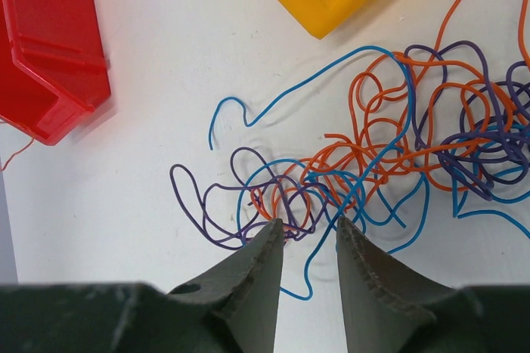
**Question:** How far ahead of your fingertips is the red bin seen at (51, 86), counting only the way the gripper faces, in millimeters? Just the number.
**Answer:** 181

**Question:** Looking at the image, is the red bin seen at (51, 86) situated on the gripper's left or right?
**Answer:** left

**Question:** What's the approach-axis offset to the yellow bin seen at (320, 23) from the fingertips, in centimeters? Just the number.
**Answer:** 8.8

